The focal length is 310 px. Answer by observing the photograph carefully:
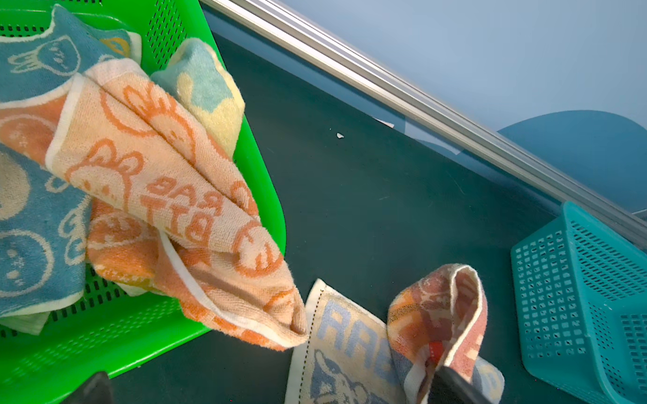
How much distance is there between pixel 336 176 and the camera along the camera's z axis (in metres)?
0.43

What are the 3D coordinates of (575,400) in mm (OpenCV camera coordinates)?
(367, 274, 548)

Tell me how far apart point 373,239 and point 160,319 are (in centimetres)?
28.5

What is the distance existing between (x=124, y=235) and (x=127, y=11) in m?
0.24

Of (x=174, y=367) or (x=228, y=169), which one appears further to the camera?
(x=174, y=367)

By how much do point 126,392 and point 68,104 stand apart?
0.21 m

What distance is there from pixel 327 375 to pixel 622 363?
1.930 feet

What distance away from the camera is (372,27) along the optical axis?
428 millimetres

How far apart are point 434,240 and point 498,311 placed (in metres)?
0.14

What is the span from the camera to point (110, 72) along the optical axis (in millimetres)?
193

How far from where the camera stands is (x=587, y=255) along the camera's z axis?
1.908ft

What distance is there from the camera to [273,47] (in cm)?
40.9

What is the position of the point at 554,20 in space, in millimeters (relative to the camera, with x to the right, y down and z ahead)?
(268, -203, 417)

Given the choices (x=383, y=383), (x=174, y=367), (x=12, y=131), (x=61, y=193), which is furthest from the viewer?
(x=383, y=383)

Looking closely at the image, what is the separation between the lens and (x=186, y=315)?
192 mm

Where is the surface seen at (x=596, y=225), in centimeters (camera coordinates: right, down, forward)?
(39.2, 3.0, 53.6)

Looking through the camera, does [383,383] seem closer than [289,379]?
No

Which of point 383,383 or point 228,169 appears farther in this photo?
point 383,383

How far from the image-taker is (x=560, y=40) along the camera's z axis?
439mm

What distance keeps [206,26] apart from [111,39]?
116 mm

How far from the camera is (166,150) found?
0.21 metres

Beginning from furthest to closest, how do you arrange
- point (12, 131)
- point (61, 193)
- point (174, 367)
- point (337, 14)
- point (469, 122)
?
point (469, 122)
point (337, 14)
point (174, 367)
point (61, 193)
point (12, 131)

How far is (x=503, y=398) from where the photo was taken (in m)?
0.47
